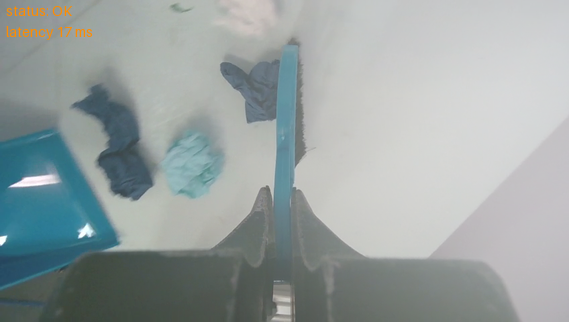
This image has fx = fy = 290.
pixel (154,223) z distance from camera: 28.2 cm.
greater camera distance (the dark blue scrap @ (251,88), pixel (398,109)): Pixel (398,109).
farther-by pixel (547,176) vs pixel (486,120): 4.8 cm.
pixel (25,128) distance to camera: 21.1 cm.
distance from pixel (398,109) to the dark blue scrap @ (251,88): 12.9 cm.
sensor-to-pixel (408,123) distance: 26.1 cm.
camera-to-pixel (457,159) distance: 29.5 cm.
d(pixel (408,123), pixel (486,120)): 8.0 cm.
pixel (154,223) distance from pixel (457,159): 31.1 cm.
